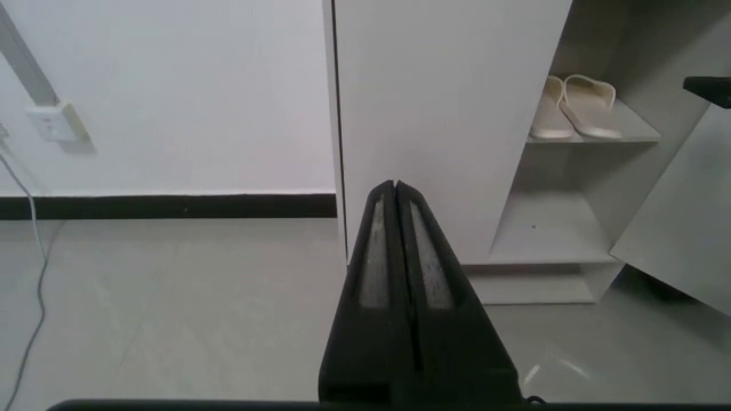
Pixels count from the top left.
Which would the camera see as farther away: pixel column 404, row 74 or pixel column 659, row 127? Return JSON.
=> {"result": "pixel column 659, row 127"}
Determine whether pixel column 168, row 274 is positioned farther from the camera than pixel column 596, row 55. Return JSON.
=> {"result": true}
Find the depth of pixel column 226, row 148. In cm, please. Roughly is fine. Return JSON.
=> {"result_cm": 63}
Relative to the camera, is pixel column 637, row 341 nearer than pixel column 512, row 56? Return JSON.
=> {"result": false}
